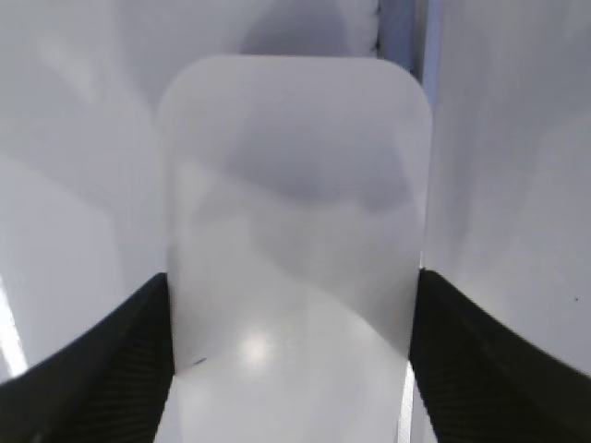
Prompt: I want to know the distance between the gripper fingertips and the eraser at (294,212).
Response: My estimate: 1.1 in.

